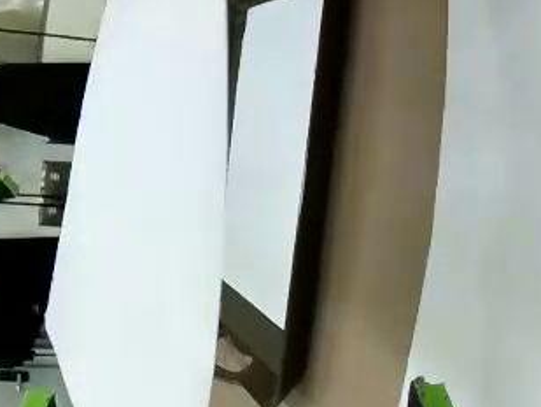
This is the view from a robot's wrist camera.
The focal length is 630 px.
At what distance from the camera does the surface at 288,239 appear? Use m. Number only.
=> 0.553
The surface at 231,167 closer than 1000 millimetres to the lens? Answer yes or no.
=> yes
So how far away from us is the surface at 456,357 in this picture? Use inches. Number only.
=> 13.6
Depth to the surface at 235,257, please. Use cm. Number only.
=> 66.2
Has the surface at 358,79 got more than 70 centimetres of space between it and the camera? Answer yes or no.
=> no
